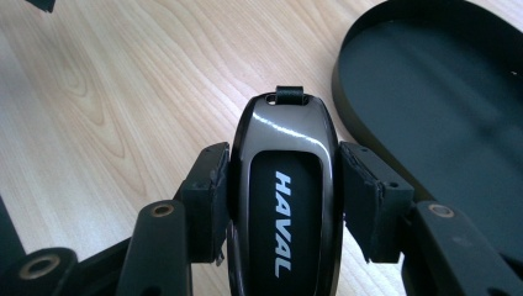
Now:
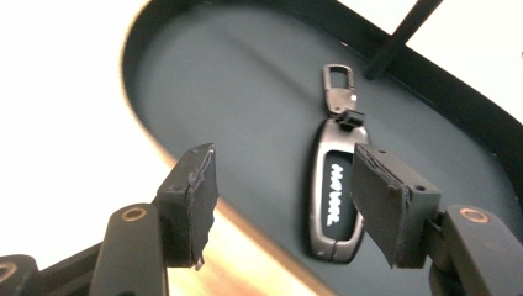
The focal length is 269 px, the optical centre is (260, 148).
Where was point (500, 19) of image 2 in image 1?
out of view
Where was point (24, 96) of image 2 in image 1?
[250, 74]
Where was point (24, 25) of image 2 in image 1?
[250, 21]
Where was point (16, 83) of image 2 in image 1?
[245, 64]
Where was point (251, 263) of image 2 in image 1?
hidden
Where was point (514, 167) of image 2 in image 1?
out of view
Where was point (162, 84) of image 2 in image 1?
[352, 82]
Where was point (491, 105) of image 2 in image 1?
out of view
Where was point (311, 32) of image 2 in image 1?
[482, 59]
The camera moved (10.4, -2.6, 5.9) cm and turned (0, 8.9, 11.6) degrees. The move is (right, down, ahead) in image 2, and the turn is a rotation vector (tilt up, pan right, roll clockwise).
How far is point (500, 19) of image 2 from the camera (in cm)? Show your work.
Same point in image 1: out of view, so can't triangulate
Depth by eye ≈ 22.9 cm
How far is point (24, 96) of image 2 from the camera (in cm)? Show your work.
Same point in image 1: (250, 74)
Lens distortion: small
With the camera's turn undone = (250, 74) rotated by (0, -8.9, -11.6) degrees = (193, 80)
Shift in x = 193 − 24 = 169 px
Pixels from centre = 193 − 260 = -67 px
Depth = (focal length × move right − pixels from centre × move ahead) / shift = (269 × 10.4 − (-67) × 5.9) / 169 = (2797.6 − (-395.3)) / 169 = 3192.9 / 169 = 18.9 cm
